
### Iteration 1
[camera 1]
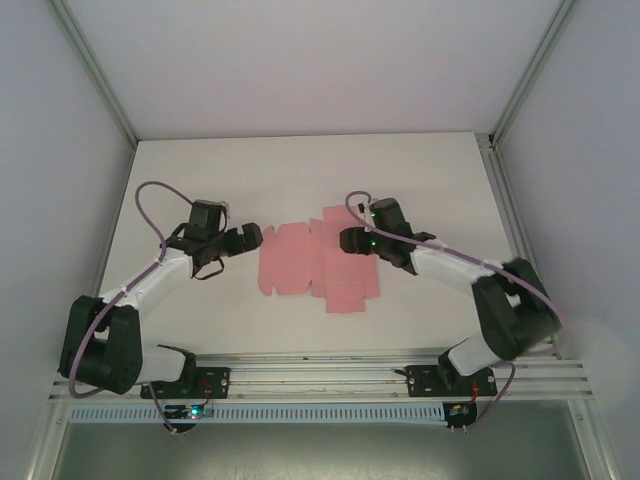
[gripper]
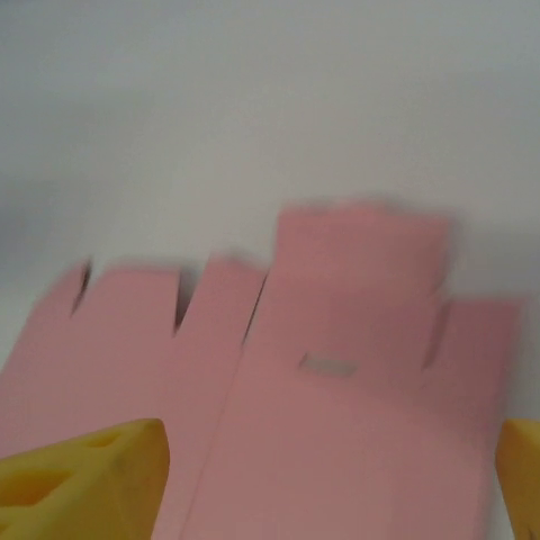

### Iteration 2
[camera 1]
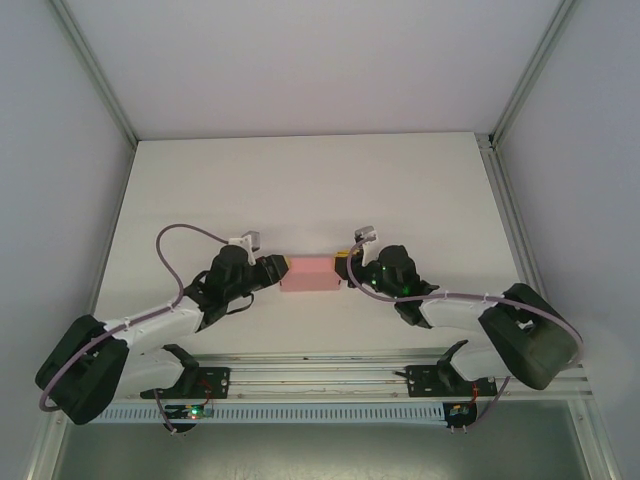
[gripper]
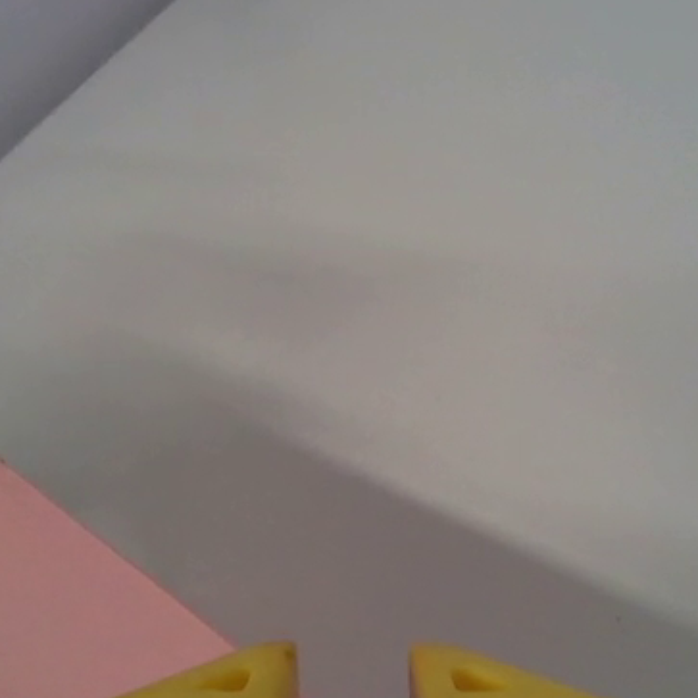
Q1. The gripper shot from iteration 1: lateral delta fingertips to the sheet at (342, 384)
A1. 0.3 cm to the right

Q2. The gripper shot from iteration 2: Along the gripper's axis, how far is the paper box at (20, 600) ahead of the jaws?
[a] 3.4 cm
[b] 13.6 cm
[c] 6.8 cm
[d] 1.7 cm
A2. [a]

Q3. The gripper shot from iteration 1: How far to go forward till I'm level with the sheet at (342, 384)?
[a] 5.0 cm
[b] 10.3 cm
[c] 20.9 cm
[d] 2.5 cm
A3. [b]

